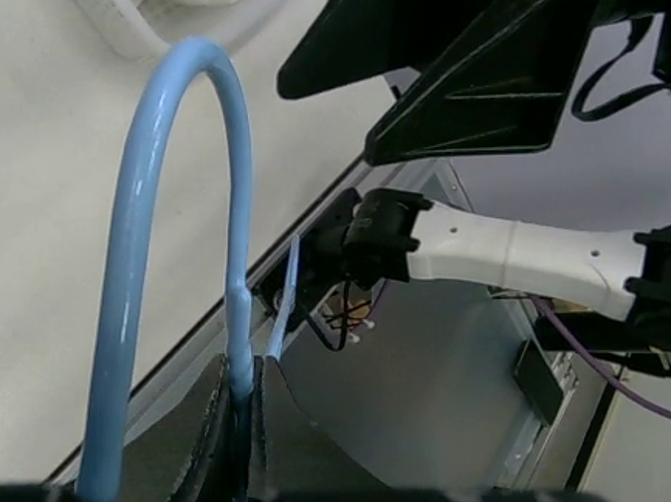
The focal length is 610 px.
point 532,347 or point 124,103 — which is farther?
point 532,347

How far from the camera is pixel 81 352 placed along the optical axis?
50.8cm

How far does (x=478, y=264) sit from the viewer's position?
55.4 centimetres

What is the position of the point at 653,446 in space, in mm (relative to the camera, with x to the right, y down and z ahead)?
(1324, 824, 2625)

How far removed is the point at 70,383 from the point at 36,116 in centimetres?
23.2

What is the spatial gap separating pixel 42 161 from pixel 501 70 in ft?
1.342

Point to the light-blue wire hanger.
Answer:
(134, 214)

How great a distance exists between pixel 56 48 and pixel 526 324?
2.622 ft

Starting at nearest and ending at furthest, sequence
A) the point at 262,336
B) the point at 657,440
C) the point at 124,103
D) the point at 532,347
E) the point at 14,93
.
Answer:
the point at 14,93
the point at 124,103
the point at 262,336
the point at 532,347
the point at 657,440

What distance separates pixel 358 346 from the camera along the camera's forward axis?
0.749 meters

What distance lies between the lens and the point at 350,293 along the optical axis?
739 millimetres

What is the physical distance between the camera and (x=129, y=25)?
481 millimetres

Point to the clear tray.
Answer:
[115,16]

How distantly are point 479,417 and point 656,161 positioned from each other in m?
0.409

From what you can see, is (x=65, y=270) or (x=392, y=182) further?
(x=392, y=182)

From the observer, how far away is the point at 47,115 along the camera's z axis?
0.516m

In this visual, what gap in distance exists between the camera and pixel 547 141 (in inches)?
10.36

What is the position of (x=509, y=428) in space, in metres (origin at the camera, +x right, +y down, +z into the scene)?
(0.267, 0.275, 0.954)

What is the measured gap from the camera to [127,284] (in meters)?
0.078
